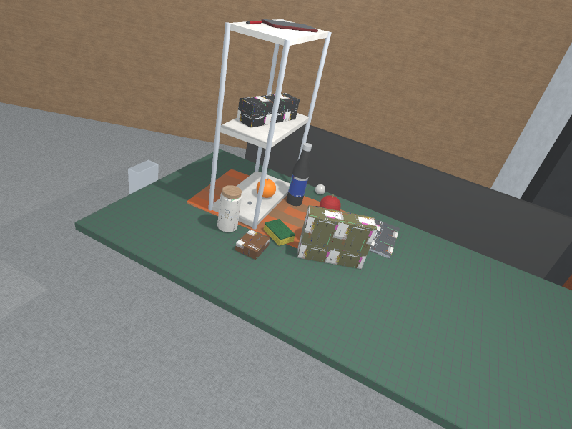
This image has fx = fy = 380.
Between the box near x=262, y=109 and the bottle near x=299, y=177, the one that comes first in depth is the box.
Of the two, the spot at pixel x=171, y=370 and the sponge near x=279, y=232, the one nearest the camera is the sponge near x=279, y=232.
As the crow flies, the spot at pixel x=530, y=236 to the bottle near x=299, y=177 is 3.2 feet.
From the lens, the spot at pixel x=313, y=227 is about 3.6 feet away.
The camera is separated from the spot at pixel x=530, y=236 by 5.0 feet.
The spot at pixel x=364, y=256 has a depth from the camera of 3.7 feet.
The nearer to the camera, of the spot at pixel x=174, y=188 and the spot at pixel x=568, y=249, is the spot at pixel x=174, y=188.
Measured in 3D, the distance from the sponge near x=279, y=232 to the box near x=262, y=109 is 1.2 feet.
